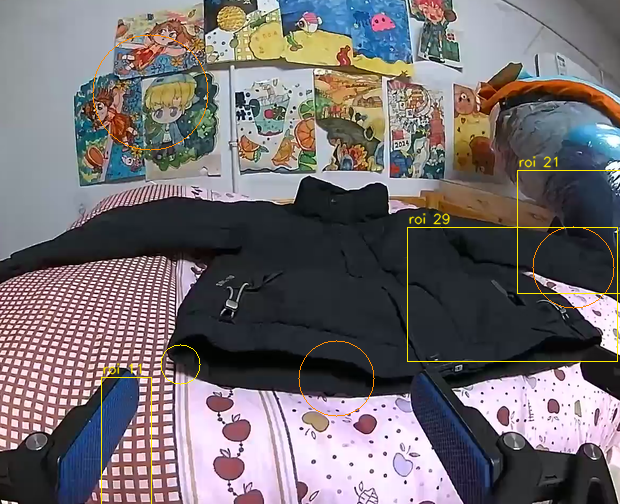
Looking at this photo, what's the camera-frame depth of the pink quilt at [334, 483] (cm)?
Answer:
Seen from the camera, the pink quilt at [334, 483] lies at a depth of 17.3 centimeters.
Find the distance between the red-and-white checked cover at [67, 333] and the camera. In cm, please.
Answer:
The depth of the red-and-white checked cover at [67, 333] is 23.7 centimeters.
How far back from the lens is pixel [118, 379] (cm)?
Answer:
The depth of pixel [118, 379] is 8.7 centimeters.
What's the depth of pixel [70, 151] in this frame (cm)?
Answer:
Measured from the camera, pixel [70, 151] is 87.0 centimeters away.
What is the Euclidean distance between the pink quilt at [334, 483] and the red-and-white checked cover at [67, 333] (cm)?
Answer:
The direct distance between the pink quilt at [334, 483] and the red-and-white checked cover at [67, 333] works out to 26.1 centimeters.
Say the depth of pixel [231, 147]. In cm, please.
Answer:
Pixel [231, 147] appears at a camera distance of 102.3 centimeters.
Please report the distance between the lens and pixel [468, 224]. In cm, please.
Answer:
From where the picture was taken, pixel [468, 224] is about 70.0 centimeters away.
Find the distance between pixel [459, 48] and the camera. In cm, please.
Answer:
From where the picture was taken, pixel [459, 48] is about 110.0 centimeters away.
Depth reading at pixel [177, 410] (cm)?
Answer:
From the viewpoint of this photo, pixel [177, 410] is 19.3 centimeters away.
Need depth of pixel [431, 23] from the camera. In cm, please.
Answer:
Pixel [431, 23] has a depth from the camera of 103.9 centimeters.
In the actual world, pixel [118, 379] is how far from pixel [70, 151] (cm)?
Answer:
The straight-line distance between pixel [118, 379] and pixel [70, 151] is 114.9 centimeters.
